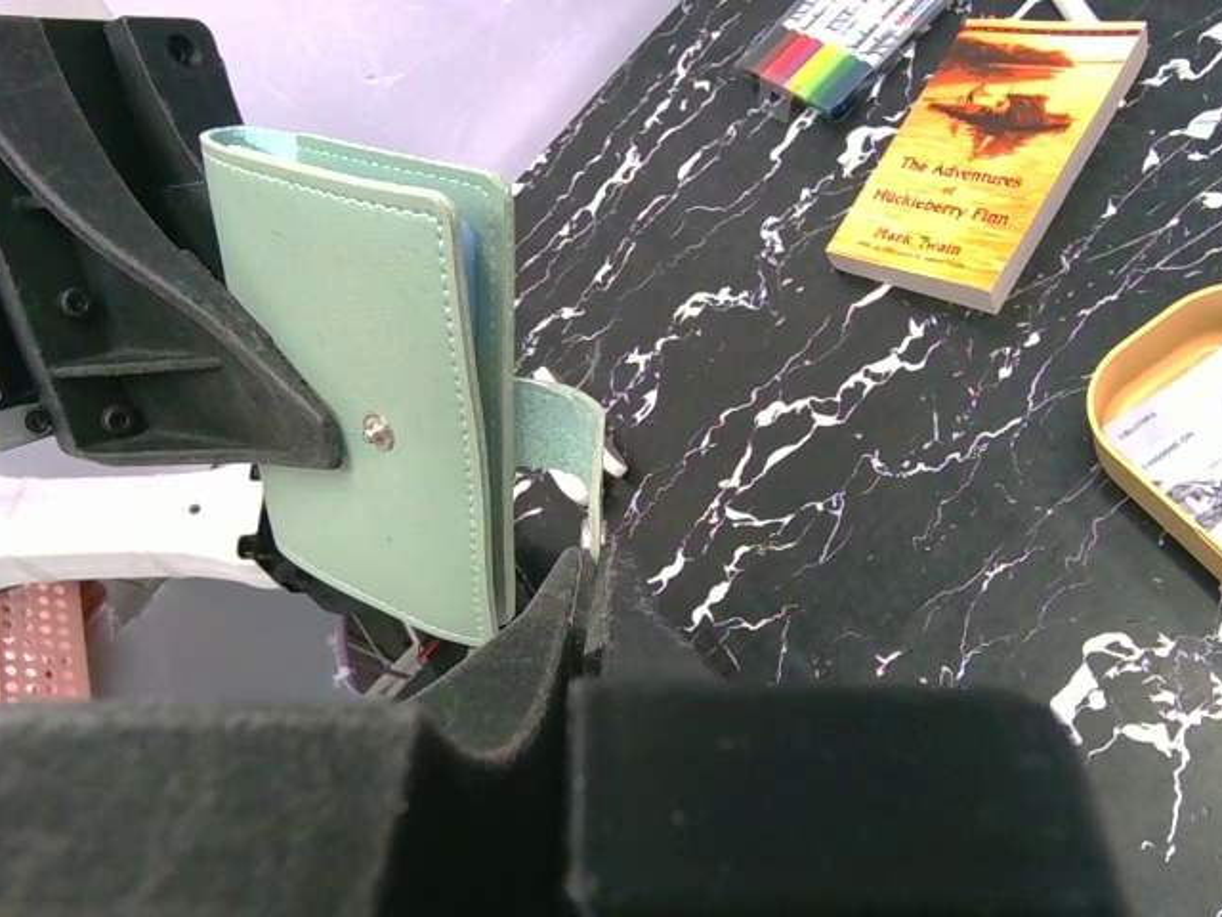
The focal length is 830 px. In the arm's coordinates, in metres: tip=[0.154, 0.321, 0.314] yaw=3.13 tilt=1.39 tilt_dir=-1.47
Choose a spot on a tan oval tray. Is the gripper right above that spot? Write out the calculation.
Tan oval tray: at (1186, 333)
Spot straight below the gripper: (949, 766)
Offset right in the image ≈ 0.141 m
Offset up in the image ≈ 0.170 m
Image right, in the arm's axes = (cos(yaw), sin(yaw)) = (cos(3.13), sin(3.13)) = (-1.000, 0.012)
Image up, in the arm's axes = (-sin(yaw), cos(yaw)) = (-0.012, -1.000)
Move = offset right × image right + offset up × image up = 0.141 × (-1.000, 0.012) + 0.170 × (-0.012, -1.000) = (-0.143, -0.168) m
Goal = tip + move = (0.154, 0.321) + (-0.143, -0.168) = (0.011, 0.153) m
Length of the move = √((-0.143)² + (-0.168)²) = 0.221 m
Lined up (within 0.02 m)? 0.221 ≥ 0.02, so no
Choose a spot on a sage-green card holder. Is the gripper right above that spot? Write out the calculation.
Sage-green card holder: at (365, 234)
Spot straight below the gripper: (949, 766)
Offset right in the image ≈ -0.020 m
Offset up in the image ≈ 0.051 m
Image right, in the arm's axes = (cos(yaw), sin(yaw)) = (cos(3.13), sin(3.13)) = (-1.000, 0.012)
Image up, in the arm's axes = (-sin(yaw), cos(yaw)) = (-0.012, -1.000)
Move = offset right × image right + offset up × image up = -0.020 × (-1.000, 0.012) + 0.051 × (-0.012, -1.000) = (0.019, -0.051) m
Goal = tip + move = (0.154, 0.321) + (0.019, -0.051) = (0.173, 0.270) m
Length of the move = √(0.019² + (-0.051)²) = 0.054 m
Lined up (within 0.02 m)? 0.054 ≥ 0.02, so no
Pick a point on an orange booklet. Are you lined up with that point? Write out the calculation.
Orange booklet: at (955, 209)
Spot straight below the gripper: (949, 766)
Offset right in the image ≈ 0.062 m
Offset up in the image ≈ 0.287 m
Image right, in the arm's axes = (cos(yaw), sin(yaw)) = (cos(3.13), sin(3.13)) = (-1.000, 0.012)
Image up, in the arm's axes = (-sin(yaw), cos(yaw)) = (-0.012, -1.000)
Move = offset right × image right + offset up × image up = 0.062 × (-1.000, 0.012) + 0.287 × (-0.012, -1.000) = (-0.065, -0.286) m
Goal = tip + move = (0.154, 0.321) + (-0.065, -0.286) = (0.089, 0.035) m
Length of the move = √((-0.065)² + (-0.286)²) = 0.293 m
Lined up (within 0.02 m)? 0.293 ≥ 0.02, so no
